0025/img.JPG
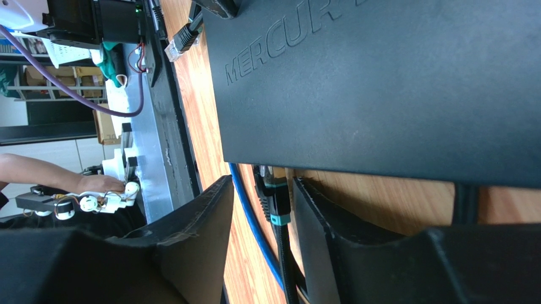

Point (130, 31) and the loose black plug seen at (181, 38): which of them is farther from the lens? Point (130, 31).
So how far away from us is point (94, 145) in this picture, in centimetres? Approximately 401.5 centimeters.
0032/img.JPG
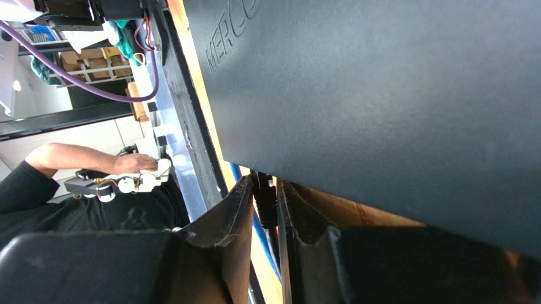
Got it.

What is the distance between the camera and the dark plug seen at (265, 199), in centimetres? Approximately 13.6 centimeters.
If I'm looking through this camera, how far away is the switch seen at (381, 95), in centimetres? Approximately 4.5 centimeters.
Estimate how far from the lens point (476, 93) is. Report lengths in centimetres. Approximately 3.2 centimeters.
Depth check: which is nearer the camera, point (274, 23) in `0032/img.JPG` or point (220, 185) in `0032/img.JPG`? Point (274, 23) in `0032/img.JPG`.
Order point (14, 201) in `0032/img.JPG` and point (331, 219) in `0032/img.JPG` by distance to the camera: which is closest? Point (331, 219) in `0032/img.JPG`.
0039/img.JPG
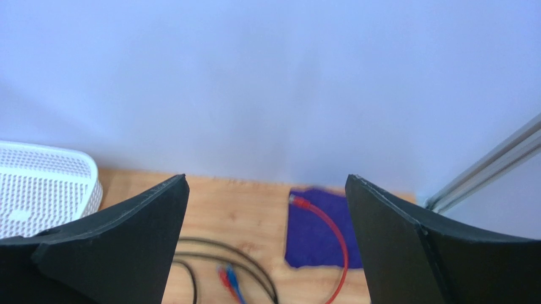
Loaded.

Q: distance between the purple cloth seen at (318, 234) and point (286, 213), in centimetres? Approximately 7.7 centimeters.
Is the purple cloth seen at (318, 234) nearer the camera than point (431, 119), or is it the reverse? Point (431, 119).
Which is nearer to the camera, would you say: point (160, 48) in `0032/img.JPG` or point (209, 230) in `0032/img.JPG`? Point (209, 230) in `0032/img.JPG`.
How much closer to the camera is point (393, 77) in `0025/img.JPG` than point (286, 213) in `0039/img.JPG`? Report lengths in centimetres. 51.4 centimeters.
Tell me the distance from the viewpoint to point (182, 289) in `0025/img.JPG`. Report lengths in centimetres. Approximately 6.3 centimeters.
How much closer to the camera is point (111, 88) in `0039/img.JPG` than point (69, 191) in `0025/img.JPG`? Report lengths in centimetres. 44.3 centimeters.
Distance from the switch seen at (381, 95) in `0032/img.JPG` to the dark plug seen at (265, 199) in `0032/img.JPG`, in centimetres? Approximately 9.9 centimeters.
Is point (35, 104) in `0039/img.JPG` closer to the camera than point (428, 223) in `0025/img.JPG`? No.
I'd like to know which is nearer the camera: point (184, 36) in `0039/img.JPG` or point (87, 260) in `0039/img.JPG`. Point (87, 260) in `0039/img.JPG`.
